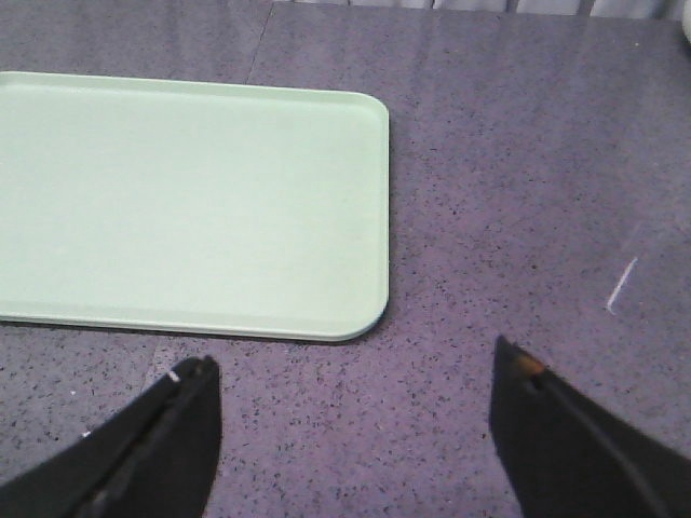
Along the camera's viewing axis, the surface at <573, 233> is 37.9 cm out.
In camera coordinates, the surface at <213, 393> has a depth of 10.6 cm.
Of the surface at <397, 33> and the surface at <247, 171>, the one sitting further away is the surface at <397, 33>.
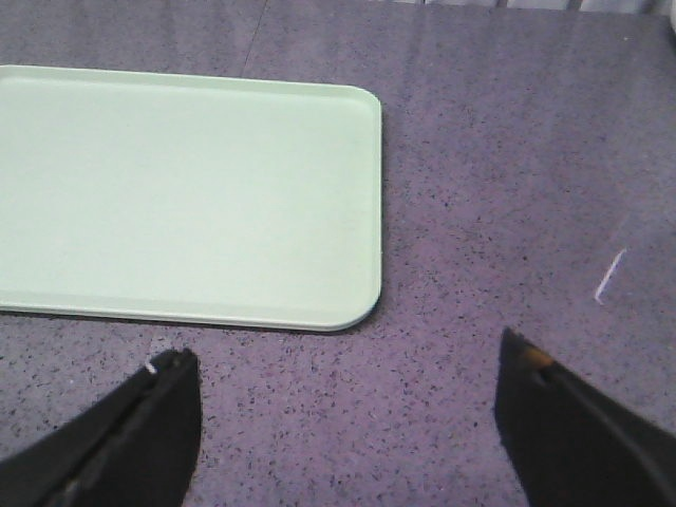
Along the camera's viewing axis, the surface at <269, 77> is 50.1 cm out.
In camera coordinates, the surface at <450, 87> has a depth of 49.9 cm.
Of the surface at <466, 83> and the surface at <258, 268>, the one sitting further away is the surface at <466, 83>.
